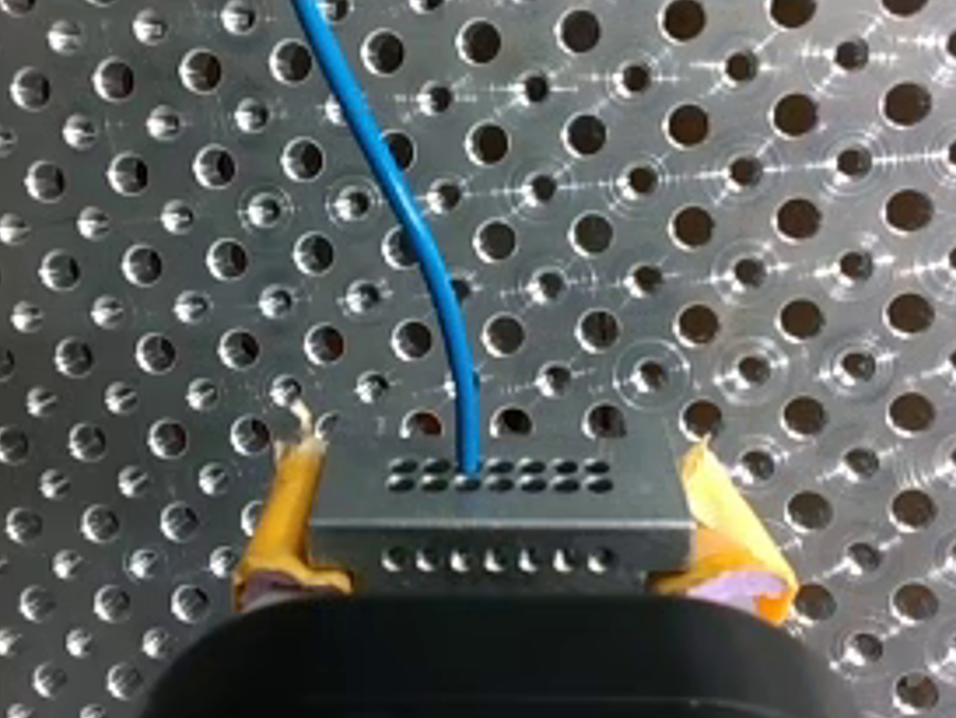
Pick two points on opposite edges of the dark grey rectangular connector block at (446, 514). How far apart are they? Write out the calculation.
True span ≈ 4.3 cm
Edge pixels: (313, 514), (688, 514)
Span in pixels = 688 - 313 = 375 px
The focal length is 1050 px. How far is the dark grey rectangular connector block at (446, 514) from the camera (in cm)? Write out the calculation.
Depth = focal length × true span / span in pixels = 1050 × 4.3 / 375 = 12.0 cm
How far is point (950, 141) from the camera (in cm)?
20.0
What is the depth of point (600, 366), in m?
0.22
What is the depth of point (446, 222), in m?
0.22
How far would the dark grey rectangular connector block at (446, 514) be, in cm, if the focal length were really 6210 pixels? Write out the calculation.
Depth = focal length × true span / span in pixels = 6210 × 4.3 / 375 = 71.2 cm
